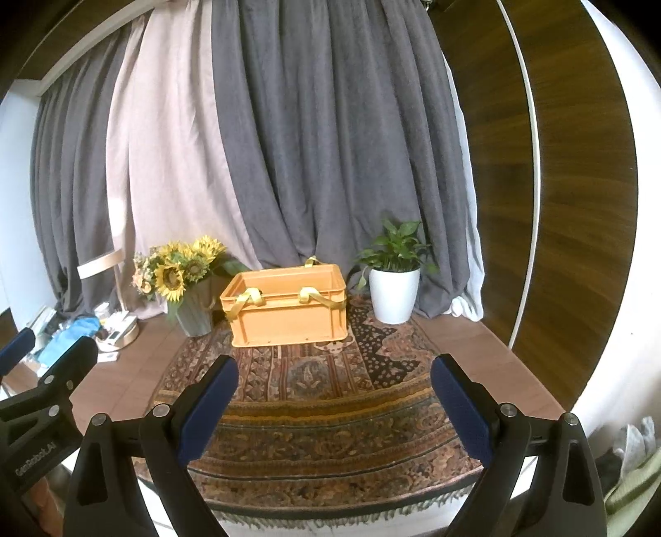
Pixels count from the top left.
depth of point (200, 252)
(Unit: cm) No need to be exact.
about 62 centimetres
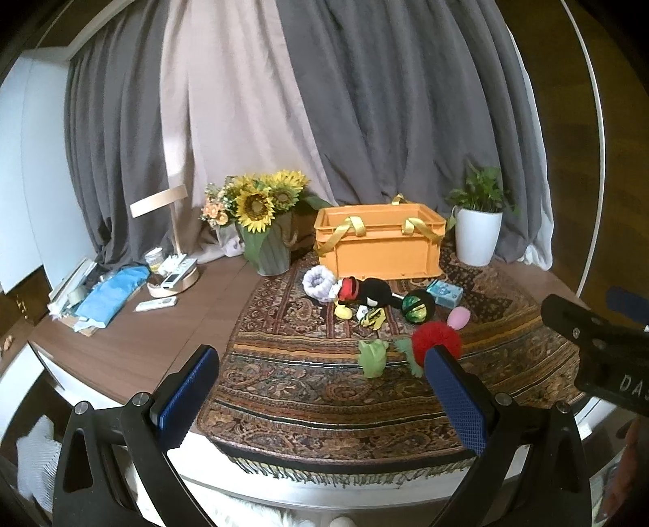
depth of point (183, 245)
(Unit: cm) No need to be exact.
about 78 centimetres
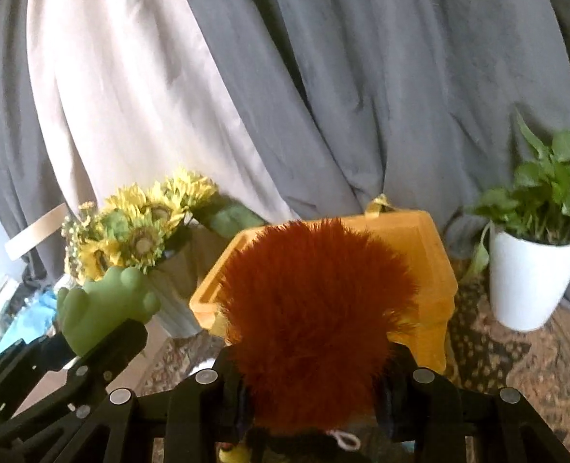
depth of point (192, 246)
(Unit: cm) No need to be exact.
about 46 centimetres
